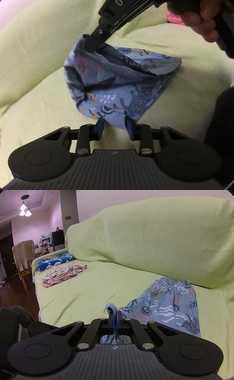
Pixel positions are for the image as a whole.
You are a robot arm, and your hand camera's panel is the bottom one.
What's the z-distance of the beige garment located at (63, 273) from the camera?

It's 70 centimeters away.

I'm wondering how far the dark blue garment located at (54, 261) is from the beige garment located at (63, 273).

approx 56 centimeters

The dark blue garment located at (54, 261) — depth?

About 109 centimeters.

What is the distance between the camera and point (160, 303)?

Point (160, 303) sits about 31 centimeters away.

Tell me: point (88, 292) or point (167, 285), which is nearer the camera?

point (167, 285)

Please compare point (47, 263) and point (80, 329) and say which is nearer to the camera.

Closer: point (80, 329)

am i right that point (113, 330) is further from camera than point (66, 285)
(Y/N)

N

